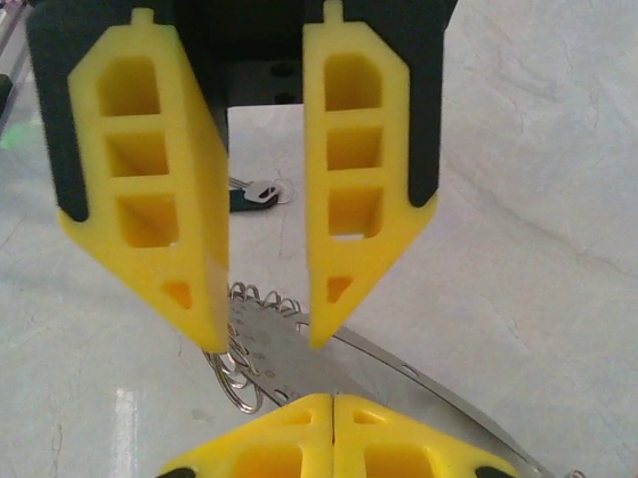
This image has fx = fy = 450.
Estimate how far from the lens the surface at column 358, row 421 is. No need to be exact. Close to 8 cm.
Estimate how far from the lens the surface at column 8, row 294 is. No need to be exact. Close to 28 cm.
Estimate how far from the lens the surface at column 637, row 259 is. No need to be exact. Close to 26 cm.
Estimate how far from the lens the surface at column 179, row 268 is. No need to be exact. Close to 9 cm.
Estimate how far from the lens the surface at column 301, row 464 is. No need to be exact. Close to 7 cm.
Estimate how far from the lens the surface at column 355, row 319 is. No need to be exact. Close to 25 cm.
